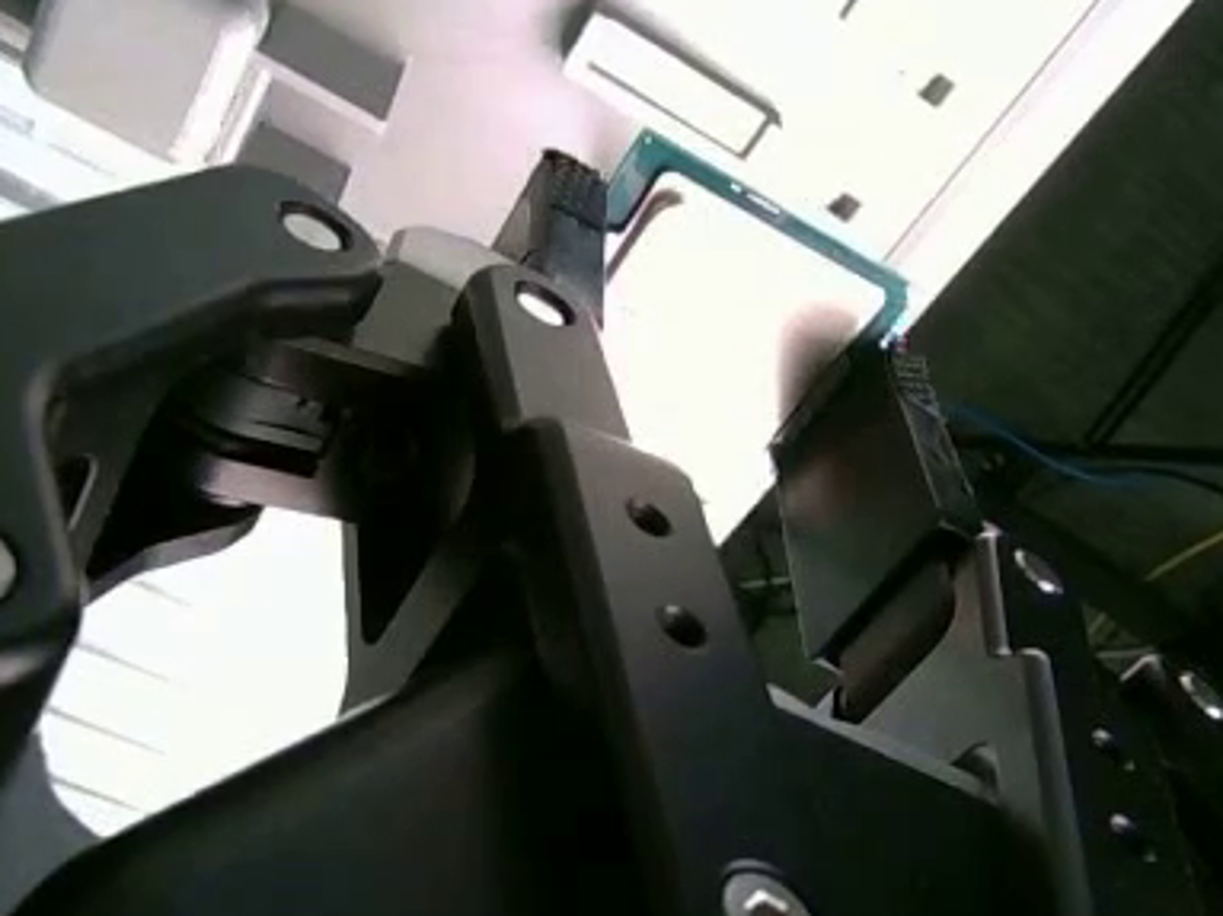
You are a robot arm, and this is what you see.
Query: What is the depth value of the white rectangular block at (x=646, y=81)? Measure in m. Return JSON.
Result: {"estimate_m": 0.322}
